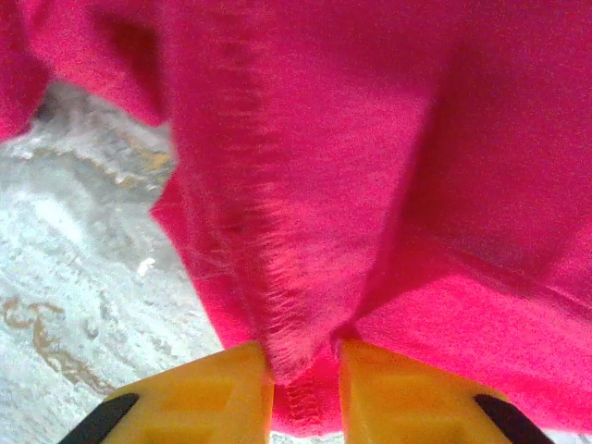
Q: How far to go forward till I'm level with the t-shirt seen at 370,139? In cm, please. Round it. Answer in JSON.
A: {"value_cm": 2}
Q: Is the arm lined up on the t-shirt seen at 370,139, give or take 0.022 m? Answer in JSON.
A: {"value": false}
